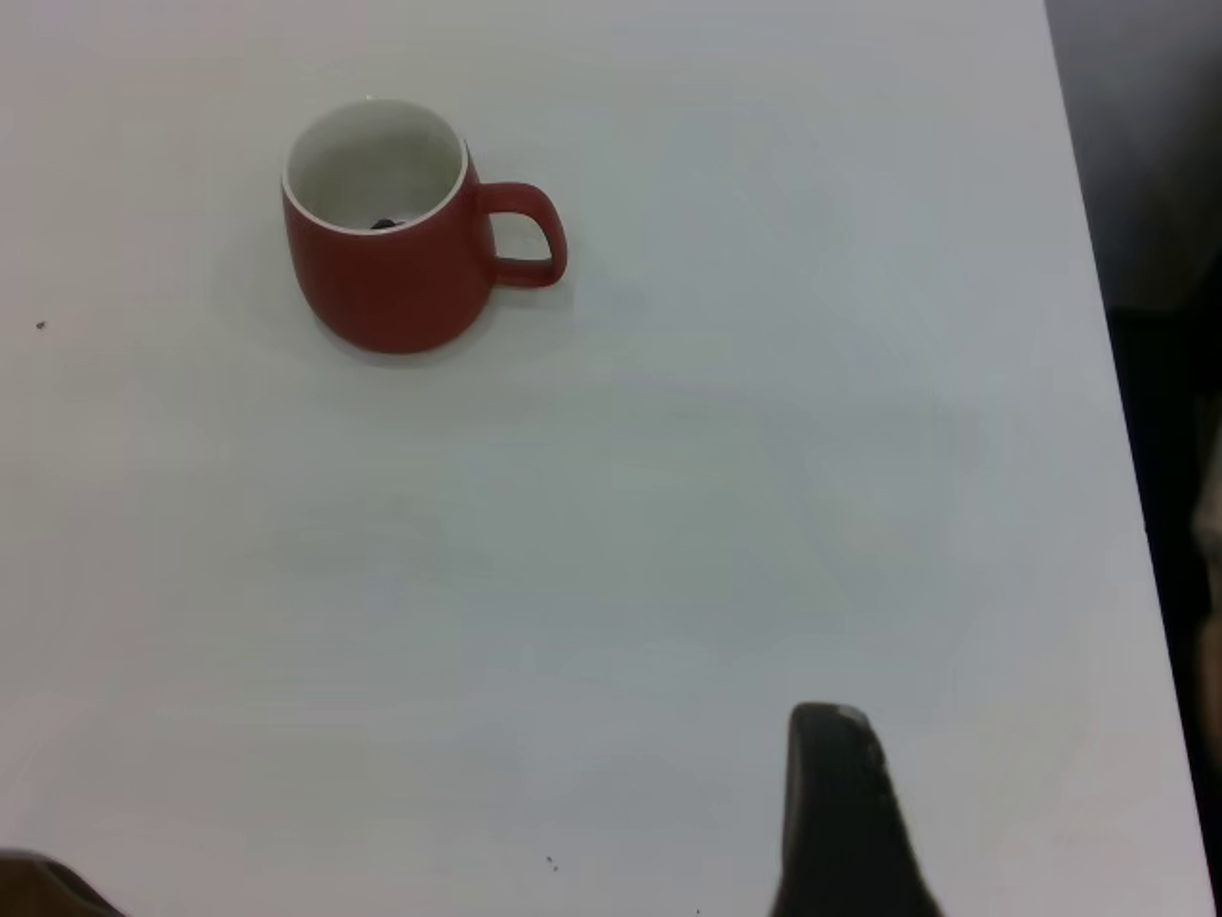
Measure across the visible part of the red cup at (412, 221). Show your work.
True size ≈ 11.1 cm
Edge pixels: (349, 106), (470, 325)
Size in the image = √((470 - 349)² + (325 - 106)²) = 250 px
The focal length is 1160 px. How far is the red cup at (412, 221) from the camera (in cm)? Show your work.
Distance = focal length · true size / size in the image = 1160 · 11.1 / 250 = 51.5 cm
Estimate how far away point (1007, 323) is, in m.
0.571
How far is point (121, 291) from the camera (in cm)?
57.0
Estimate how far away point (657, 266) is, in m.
0.585
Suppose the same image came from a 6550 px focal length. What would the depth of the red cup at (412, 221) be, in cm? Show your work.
Distance = focal length · true size / size in the image = 6550 · 11.1 / 250 = 290.8 cm
